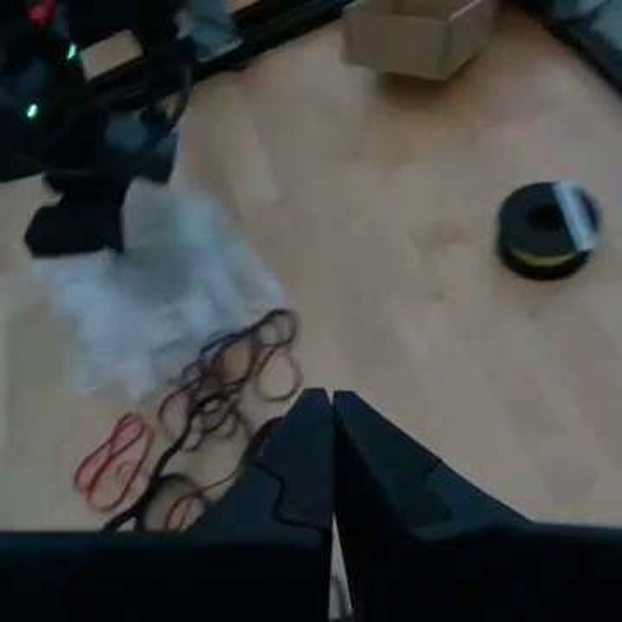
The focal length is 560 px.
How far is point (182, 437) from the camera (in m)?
0.435
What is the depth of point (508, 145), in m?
0.485
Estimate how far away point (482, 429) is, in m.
0.375
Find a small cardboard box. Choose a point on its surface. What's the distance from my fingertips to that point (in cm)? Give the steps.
Where the fingertips would meet: pixel (322, 408), depth: about 10.9 cm
Small cardboard box: pixel (413, 37), depth: about 48.8 cm
Forward = object depth - fingertip depth = 48.8 - 10.9 = 37.9 cm
Right of the fingertips: about 11.8 cm
Down from the fingertips: about -26.1 cm
Total distance = sqrt(forward^2 + right^2 + down^2) = sqrt(37.9^2 + 11.8^2 + (-26.1)^2) = 47.5 cm
